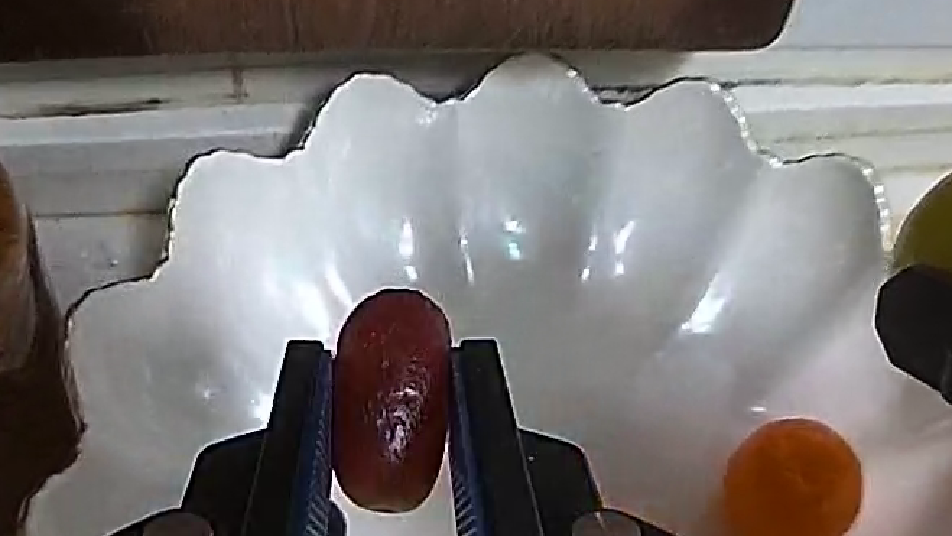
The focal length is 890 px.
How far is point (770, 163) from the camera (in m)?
0.293
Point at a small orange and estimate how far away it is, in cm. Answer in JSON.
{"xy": [796, 478], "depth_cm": 22.7}
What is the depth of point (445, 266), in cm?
31.1
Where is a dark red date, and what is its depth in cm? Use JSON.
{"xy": [395, 380], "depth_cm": 11.3}
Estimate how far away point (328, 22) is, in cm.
26.5
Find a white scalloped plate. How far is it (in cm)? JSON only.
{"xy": [675, 289], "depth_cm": 30.8}
